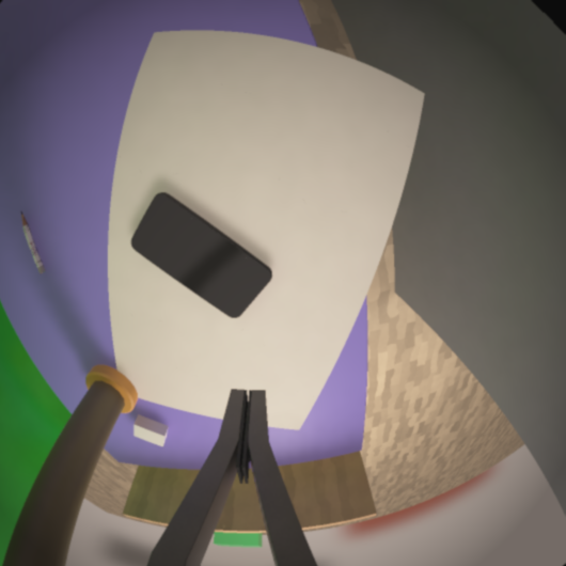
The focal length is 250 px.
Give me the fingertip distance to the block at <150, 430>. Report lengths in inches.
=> 12.9 inches.
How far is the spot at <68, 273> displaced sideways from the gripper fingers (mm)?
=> Left by 245 millimetres.
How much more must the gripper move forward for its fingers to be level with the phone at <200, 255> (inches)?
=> 5.6 inches.
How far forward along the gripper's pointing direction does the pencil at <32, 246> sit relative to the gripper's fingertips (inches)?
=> 5.5 inches.
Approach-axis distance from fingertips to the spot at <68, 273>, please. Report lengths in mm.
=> 147 millimetres.
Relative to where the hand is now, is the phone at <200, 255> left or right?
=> Left.
